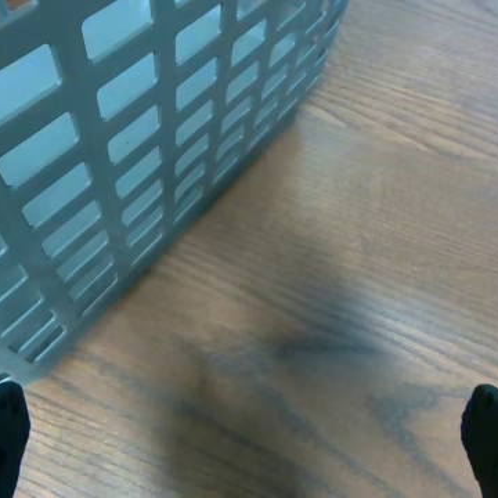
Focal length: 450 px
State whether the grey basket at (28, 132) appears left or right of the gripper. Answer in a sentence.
Relative to the gripper, the grey basket at (28, 132) is on the left.
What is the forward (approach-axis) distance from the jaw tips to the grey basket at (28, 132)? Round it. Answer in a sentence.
Only counting the approach direction, the grey basket at (28, 132) is forward of the fingertip plane by 0.05m.
